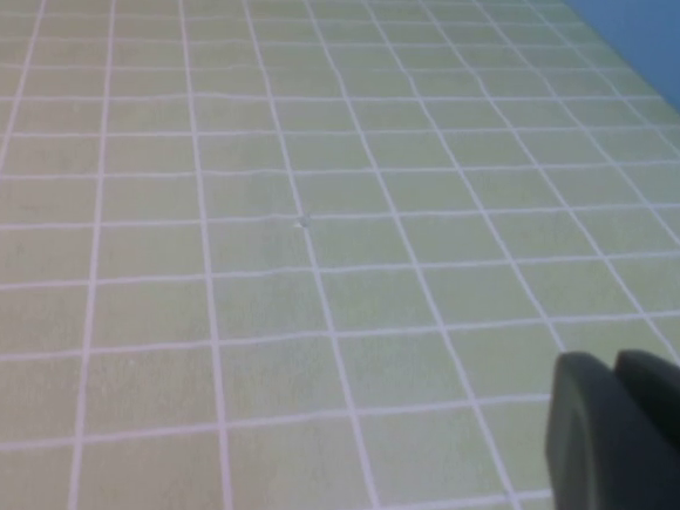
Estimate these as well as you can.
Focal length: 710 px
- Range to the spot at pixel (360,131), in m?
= 0.521
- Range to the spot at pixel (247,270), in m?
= 0.384
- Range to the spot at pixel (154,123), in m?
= 0.496
